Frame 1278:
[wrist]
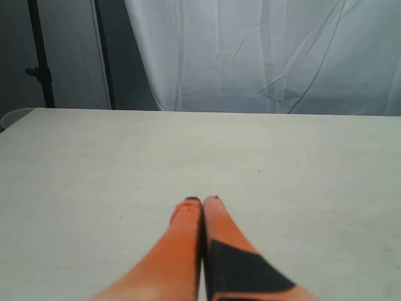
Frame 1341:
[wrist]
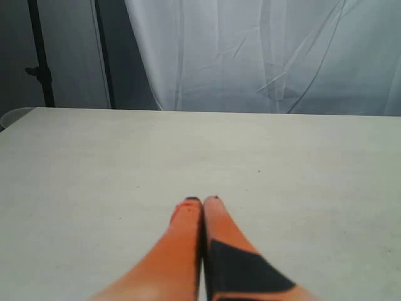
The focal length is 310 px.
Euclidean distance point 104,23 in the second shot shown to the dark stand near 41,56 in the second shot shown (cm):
29.1
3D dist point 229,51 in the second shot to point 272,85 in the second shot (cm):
12.7
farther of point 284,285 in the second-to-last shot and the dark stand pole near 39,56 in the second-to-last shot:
dark stand pole near 39,56 in the second-to-last shot
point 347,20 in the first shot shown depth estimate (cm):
64.0
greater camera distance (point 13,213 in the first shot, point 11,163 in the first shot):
point 11,163 in the first shot
